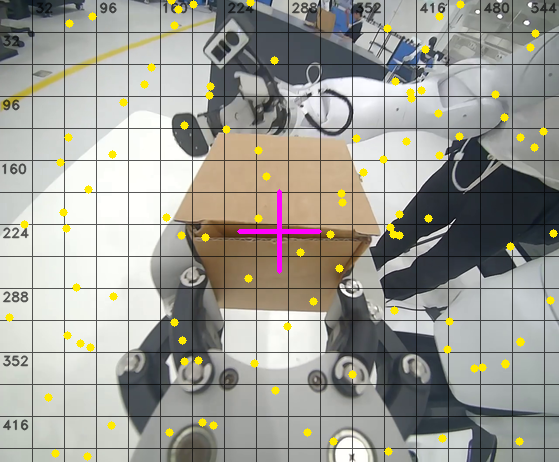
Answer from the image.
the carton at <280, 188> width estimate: 86 mm.
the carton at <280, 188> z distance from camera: 102 mm.
